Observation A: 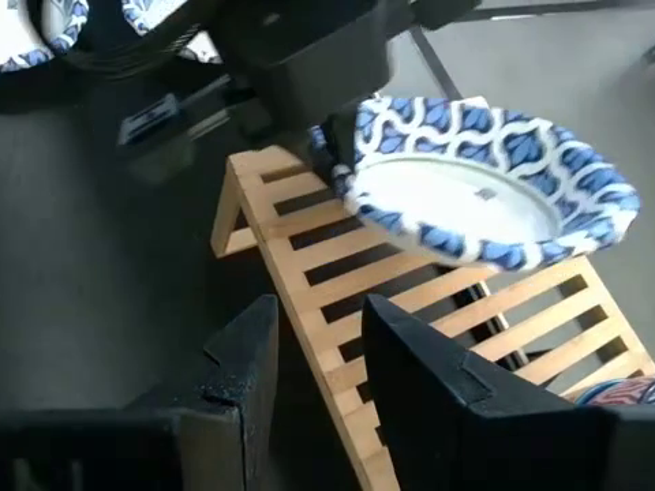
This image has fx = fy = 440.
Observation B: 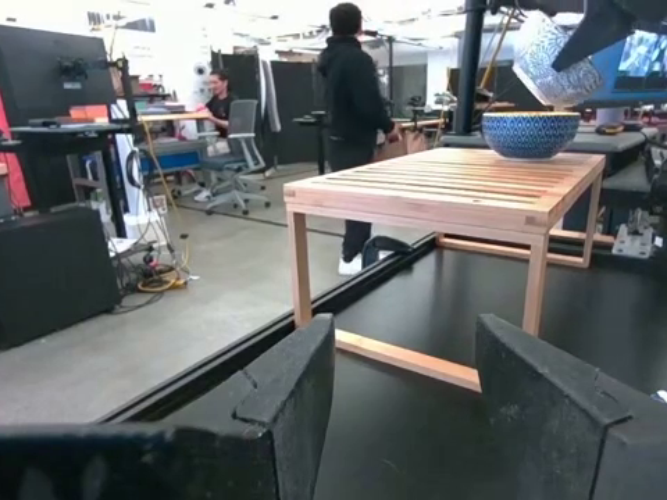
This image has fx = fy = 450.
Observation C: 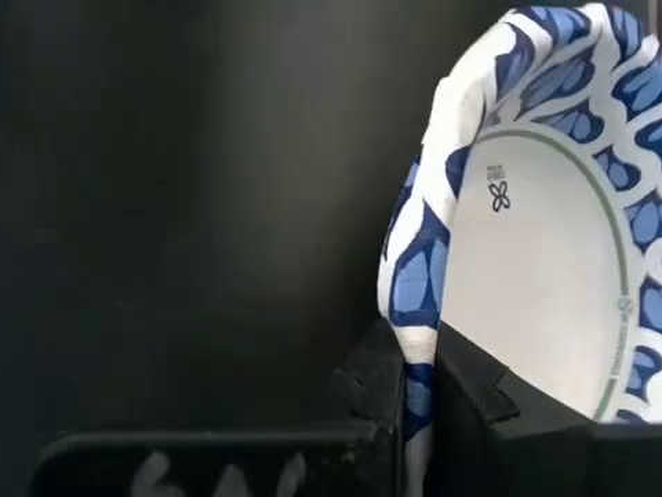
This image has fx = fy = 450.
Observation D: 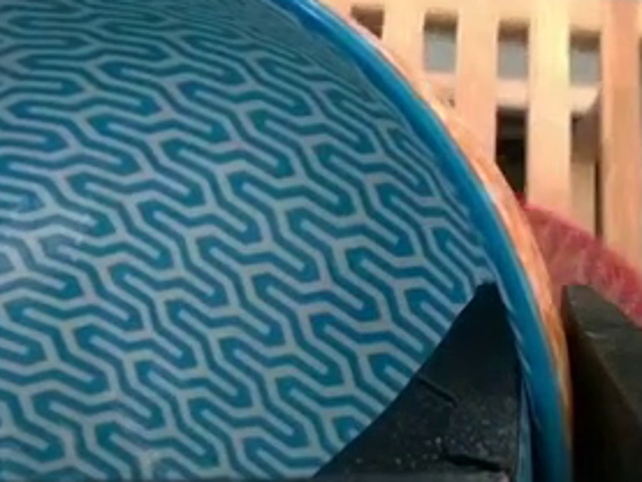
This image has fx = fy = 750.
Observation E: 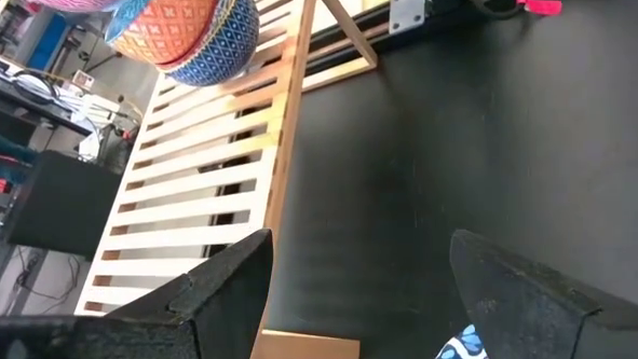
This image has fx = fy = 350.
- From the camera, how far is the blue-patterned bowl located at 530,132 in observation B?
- Somewhere near 521 mm.
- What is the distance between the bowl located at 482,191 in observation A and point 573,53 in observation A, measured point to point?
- They're about 2549 mm apart.
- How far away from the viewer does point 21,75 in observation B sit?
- 2608 mm from the camera.
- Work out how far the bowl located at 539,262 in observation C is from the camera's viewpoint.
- It's about 166 mm away.
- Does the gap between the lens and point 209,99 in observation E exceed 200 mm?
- Yep.
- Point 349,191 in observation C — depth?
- About 203 mm from the camera.
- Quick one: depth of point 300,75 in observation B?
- It's roughly 4980 mm from the lens.
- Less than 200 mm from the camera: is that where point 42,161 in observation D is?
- Yep.
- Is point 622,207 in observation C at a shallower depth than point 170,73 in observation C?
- Yep.
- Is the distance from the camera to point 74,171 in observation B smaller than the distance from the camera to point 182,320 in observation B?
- Nope.
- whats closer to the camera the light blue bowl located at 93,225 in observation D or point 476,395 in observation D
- That's point 476,395 in observation D.
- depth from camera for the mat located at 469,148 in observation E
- Its depth is about 369 mm.
